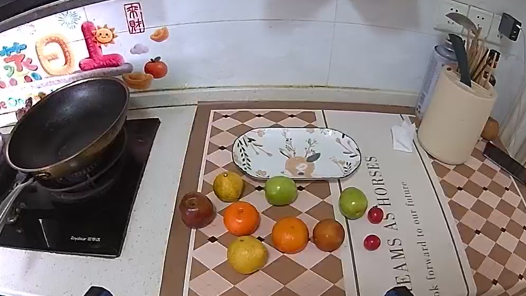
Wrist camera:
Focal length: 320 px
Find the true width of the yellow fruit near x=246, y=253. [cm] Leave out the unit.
6.2

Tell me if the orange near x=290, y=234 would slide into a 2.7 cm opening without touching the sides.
no

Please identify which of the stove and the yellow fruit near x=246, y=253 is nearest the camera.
yellow fruit

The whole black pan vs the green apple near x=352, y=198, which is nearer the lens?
green apple

